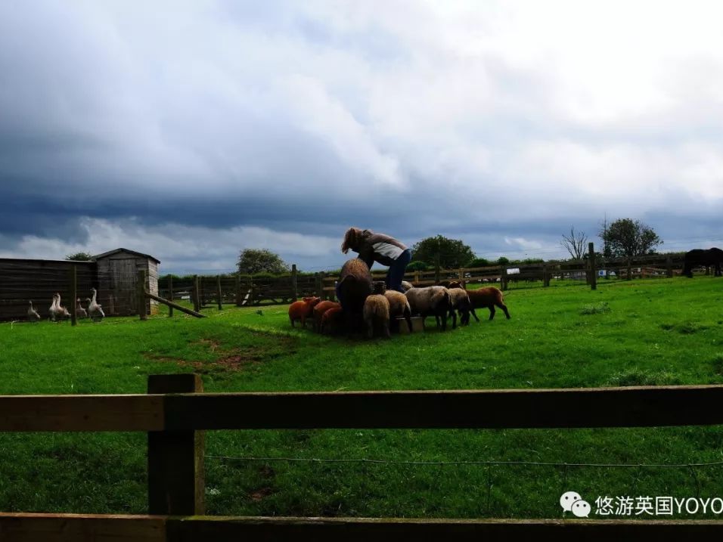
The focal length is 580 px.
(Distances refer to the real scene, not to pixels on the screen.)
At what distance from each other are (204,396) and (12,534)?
1369mm

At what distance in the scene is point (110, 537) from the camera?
3.12m

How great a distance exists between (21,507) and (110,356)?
252 inches

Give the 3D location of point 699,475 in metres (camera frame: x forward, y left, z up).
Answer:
(5.89, -3.49, -2.12)

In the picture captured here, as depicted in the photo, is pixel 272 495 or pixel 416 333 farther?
pixel 416 333

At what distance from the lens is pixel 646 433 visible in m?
6.93

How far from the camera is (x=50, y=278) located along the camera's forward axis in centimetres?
3056

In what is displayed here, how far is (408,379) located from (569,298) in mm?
12747

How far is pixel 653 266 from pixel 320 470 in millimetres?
35176

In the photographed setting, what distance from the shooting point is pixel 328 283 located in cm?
2387

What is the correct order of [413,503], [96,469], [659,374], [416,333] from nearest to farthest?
[413,503], [96,469], [659,374], [416,333]

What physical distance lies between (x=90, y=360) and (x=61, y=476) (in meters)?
5.64

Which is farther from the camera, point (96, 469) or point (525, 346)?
point (525, 346)

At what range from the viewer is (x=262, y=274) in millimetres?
46790

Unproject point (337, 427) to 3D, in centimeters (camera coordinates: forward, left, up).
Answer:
(289, 12, -79)

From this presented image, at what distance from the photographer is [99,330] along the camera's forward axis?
645 inches

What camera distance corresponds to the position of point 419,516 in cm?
546

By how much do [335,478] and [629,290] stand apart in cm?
1973

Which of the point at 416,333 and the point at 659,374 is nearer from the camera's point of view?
the point at 659,374

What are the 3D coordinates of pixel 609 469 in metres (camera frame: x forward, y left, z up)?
(6.14, -2.66, -2.13)

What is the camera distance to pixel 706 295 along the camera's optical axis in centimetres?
1842

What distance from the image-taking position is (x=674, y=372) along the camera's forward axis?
885 centimetres

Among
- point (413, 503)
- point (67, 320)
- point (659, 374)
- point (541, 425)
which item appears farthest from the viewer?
point (67, 320)
